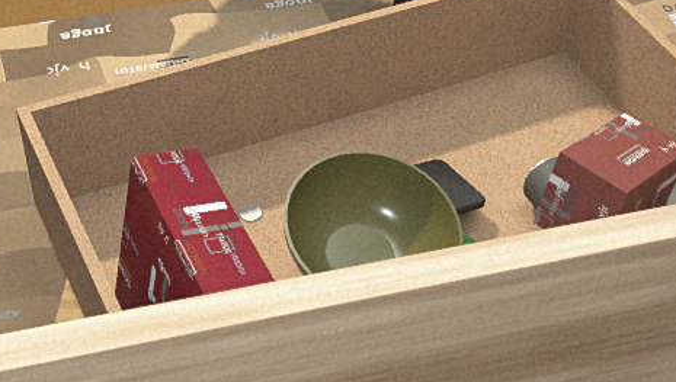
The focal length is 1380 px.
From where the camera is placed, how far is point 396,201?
4.008 ft

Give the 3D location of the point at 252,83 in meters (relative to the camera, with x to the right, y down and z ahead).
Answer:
(-0.083, -0.105, 1.347)

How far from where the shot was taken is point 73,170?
52.01 inches

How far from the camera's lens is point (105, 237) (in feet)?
4.279

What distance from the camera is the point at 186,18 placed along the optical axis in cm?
156.1

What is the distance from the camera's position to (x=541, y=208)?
1166 mm

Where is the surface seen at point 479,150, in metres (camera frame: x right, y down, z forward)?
(0.142, -0.041, 1.393)

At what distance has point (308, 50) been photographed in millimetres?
1350

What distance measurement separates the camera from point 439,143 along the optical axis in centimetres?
140.1

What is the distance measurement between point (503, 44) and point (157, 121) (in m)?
0.384

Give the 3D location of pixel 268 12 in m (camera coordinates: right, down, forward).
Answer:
(-0.079, -0.203, 1.569)

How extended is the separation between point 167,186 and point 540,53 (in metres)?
0.544

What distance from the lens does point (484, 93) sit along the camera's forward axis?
145.9 centimetres

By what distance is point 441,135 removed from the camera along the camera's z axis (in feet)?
4.624
